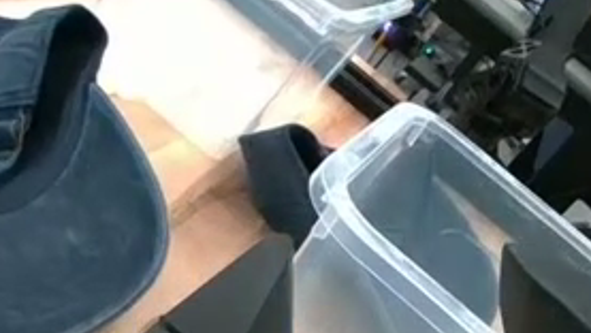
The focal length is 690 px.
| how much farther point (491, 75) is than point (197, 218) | 27.0 cm. |
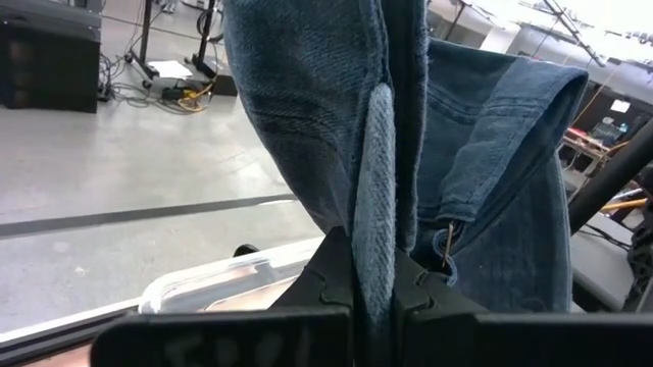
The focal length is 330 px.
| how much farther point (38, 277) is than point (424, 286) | 110.4 cm. |
